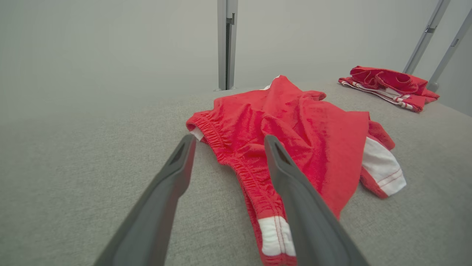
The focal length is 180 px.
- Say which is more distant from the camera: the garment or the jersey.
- the jersey
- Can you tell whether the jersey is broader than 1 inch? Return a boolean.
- true
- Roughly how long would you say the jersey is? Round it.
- about 8 inches
